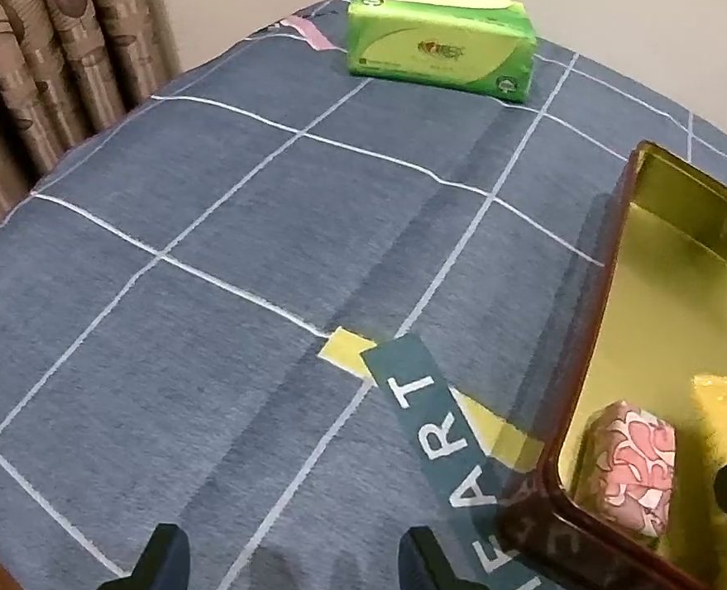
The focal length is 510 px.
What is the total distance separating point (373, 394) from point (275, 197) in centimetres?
12.8

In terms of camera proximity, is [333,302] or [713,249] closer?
[333,302]

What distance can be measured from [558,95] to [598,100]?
0.04 m

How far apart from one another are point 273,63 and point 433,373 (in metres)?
0.30

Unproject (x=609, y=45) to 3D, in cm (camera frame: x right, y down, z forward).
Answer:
(25.1, -26.2, 42.5)

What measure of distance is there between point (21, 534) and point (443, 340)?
0.19 meters

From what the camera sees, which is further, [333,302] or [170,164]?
[170,164]

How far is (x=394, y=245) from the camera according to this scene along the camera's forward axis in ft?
0.82

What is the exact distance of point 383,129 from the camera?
316 millimetres

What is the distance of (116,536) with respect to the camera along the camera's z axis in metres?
0.15

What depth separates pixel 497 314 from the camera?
227 millimetres

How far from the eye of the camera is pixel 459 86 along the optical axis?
35.5cm

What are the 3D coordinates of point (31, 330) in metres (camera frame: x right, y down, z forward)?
(-0.160, 0.011, 0.209)

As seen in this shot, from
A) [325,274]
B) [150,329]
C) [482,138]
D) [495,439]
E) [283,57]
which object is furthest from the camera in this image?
[283,57]

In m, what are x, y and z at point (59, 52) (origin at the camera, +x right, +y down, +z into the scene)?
(-0.416, -0.383, 0.585)

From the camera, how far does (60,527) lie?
0.15 m

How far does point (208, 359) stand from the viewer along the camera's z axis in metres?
0.20

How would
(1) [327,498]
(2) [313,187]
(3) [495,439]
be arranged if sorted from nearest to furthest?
(1) [327,498] < (3) [495,439] < (2) [313,187]

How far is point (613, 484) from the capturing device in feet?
0.52

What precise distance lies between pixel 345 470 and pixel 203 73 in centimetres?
33.3

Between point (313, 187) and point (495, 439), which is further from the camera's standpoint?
point (313, 187)

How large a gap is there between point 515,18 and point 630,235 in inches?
7.06

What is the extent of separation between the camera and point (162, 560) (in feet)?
0.28
